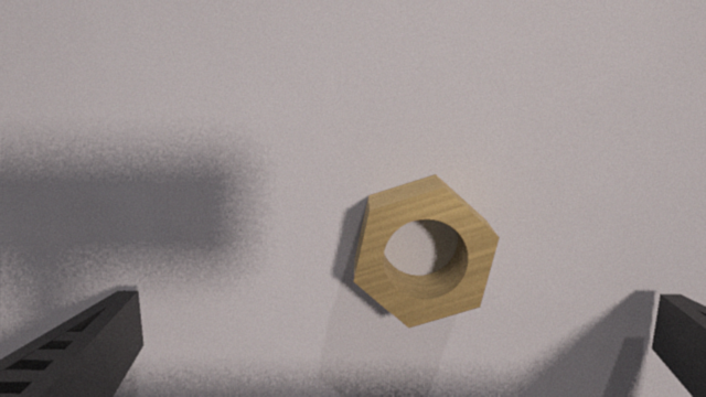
Q1. I want to know how far the nut at (439,285) is from the camera. Use cm. Format: JSON
A1. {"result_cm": 12.3}

Q2. i need the depth for point (424,258)
Use cm. Format: JSON
A2. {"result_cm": 13.0}

Q3. What distance separates point (286,191) from the camera, in cm? Format: JSON
A3. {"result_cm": 12.7}

